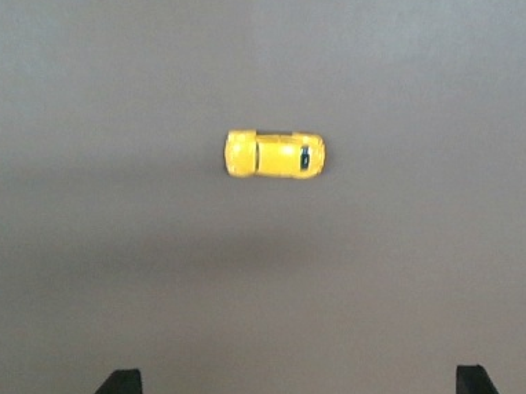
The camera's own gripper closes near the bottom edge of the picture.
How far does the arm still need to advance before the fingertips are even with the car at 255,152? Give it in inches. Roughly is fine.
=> Approximately 15 inches.
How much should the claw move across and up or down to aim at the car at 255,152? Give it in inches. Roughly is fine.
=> 3 inches left / 2 inches up.
